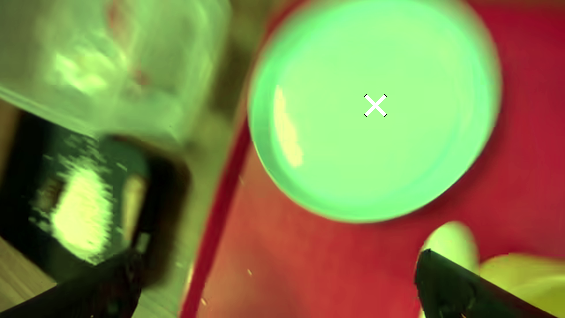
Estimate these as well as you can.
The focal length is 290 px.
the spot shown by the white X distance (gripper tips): 18.3 centimetres
